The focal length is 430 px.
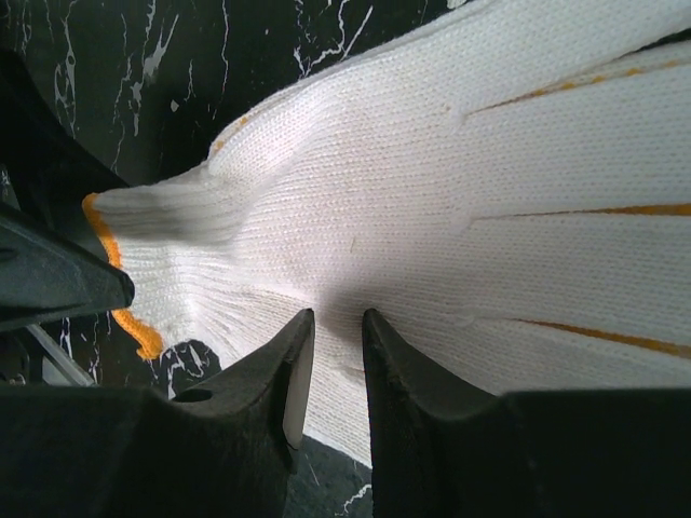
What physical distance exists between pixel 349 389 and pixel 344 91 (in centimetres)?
10.5

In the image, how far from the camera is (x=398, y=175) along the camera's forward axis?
13.3 centimetres

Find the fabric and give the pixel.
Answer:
(454, 183)

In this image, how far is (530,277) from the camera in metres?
0.12

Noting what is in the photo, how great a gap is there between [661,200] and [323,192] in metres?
0.10

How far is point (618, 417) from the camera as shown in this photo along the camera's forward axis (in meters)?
0.03

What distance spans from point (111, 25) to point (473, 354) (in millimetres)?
235

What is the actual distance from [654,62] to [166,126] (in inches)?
7.57

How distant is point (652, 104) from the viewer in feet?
0.32

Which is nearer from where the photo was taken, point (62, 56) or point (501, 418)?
point (501, 418)

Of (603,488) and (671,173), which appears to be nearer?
(603,488)

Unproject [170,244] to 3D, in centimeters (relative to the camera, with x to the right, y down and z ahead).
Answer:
(-7.5, -0.8, 17.9)

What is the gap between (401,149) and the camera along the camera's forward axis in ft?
0.43

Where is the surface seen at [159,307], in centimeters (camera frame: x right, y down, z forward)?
(-8.4, 1.9, 18.9)

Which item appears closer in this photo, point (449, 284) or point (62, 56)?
point (449, 284)

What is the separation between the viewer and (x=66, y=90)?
249 millimetres

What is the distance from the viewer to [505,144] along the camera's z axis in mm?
116

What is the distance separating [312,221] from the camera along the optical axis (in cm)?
15.0
